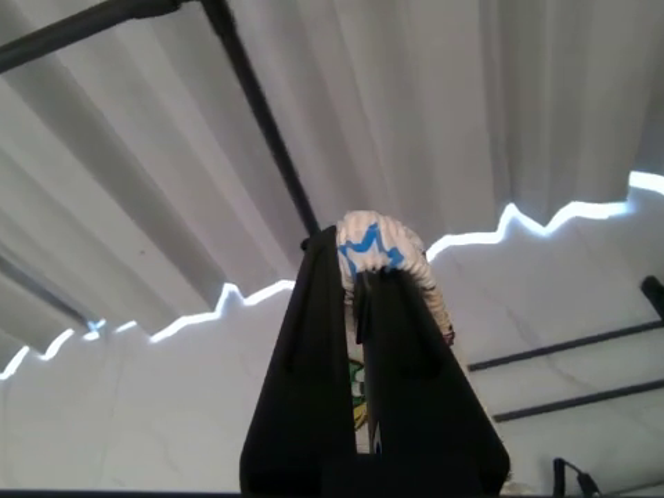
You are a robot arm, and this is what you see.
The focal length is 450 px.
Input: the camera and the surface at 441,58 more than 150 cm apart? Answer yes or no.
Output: No
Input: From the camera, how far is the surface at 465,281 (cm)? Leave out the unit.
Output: 138.1
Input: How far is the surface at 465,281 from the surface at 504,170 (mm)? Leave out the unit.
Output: 339
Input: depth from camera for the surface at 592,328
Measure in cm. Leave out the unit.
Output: 121.8
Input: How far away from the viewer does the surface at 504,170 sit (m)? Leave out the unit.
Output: 1.277
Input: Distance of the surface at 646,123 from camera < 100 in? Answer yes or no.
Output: Yes
